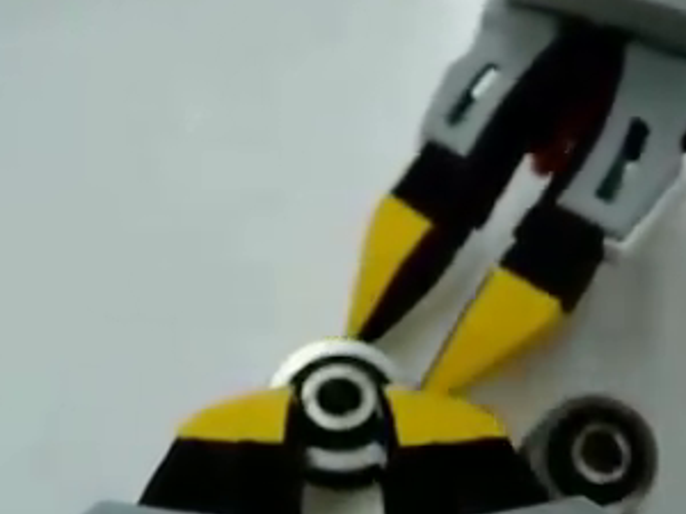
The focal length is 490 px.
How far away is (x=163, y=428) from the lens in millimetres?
142

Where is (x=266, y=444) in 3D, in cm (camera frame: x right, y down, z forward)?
(-1.5, 3.8, 9.1)

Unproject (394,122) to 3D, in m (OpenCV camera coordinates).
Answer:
(0.028, -0.073, 0.256)

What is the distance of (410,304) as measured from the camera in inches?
6.18

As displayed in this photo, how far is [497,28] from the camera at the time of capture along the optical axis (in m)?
0.145

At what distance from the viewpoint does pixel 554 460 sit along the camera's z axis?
11.7cm

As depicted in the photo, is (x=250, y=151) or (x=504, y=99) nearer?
(x=504, y=99)

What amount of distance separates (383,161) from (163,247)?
11.1cm

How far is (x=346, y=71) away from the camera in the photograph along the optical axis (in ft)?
0.965

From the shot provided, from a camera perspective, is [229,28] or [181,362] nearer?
[181,362]

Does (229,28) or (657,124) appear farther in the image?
(229,28)

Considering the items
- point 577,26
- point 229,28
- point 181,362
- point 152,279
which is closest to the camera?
point 577,26

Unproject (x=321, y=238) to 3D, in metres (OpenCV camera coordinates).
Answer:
(-0.009, -0.007, 0.198)

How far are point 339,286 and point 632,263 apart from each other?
0.416 feet

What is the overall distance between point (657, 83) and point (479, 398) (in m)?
0.111

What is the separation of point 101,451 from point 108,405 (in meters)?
0.017

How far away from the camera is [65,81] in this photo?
296 mm

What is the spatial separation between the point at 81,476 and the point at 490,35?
0.196 m

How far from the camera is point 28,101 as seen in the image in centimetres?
27.8

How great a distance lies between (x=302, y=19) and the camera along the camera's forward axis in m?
0.357

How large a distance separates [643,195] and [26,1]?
0.664m

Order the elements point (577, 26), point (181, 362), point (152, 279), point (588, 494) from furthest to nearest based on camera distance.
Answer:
1. point (152, 279)
2. point (181, 362)
3. point (577, 26)
4. point (588, 494)

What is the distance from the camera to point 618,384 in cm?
14.9
